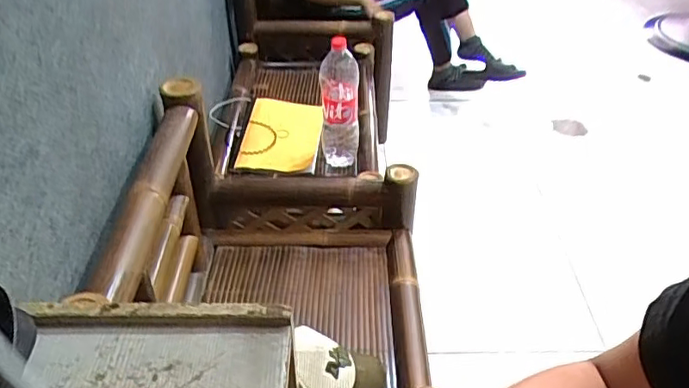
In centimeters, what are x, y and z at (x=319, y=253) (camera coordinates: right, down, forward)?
(-5.4, 13.0, 125.1)

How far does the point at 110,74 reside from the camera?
35.81 inches

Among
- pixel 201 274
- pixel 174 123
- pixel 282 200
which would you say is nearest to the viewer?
pixel 174 123

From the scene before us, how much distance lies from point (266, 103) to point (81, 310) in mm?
1280

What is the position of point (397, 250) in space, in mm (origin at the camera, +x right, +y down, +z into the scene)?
(110, 117, 1187)

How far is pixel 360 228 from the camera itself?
132.2cm

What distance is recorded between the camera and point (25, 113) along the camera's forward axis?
678 millimetres

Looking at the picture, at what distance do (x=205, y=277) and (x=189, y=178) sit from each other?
202mm

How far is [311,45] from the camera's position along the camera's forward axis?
5.911ft

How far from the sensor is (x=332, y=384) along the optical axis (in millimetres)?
903

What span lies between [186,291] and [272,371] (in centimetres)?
78.2

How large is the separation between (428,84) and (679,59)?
1028 mm

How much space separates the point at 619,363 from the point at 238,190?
0.955 meters

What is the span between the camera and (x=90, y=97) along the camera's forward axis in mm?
850

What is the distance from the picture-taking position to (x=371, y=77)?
2.039 metres

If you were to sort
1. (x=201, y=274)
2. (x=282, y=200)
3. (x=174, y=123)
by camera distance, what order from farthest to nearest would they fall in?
1. (x=282, y=200)
2. (x=201, y=274)
3. (x=174, y=123)

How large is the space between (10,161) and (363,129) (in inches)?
37.74

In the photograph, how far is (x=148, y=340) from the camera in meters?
0.358

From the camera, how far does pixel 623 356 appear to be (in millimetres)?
408

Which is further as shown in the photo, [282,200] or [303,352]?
[282,200]

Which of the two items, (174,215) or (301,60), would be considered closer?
(174,215)

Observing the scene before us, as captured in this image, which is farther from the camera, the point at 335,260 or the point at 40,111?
the point at 335,260

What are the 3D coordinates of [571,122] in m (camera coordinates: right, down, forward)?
(0.848, -0.269, 2.144)
